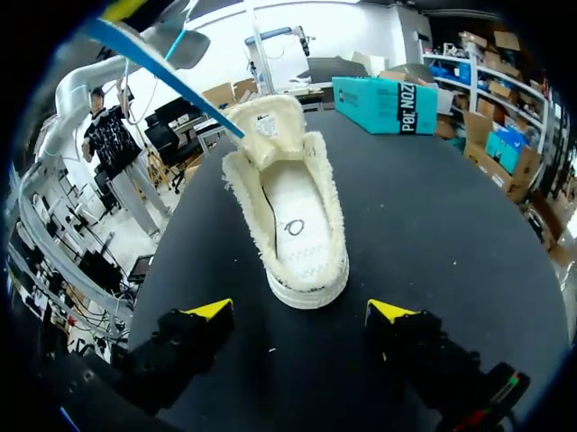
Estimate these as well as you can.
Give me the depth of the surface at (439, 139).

about 0.39 m

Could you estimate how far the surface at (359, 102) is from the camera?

about 0.41 m

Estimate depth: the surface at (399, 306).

about 0.14 m

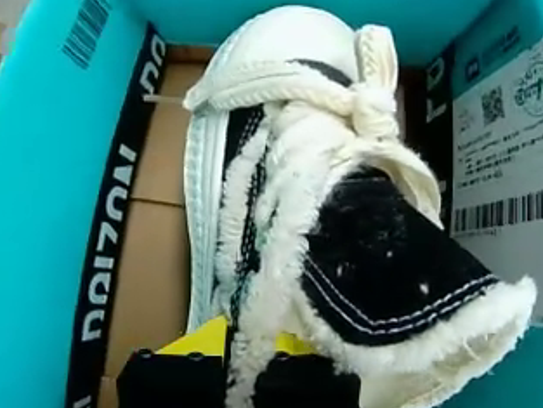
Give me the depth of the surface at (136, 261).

about 0.23 m

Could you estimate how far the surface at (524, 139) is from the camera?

about 0.13 m

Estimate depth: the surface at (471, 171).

about 0.17 m

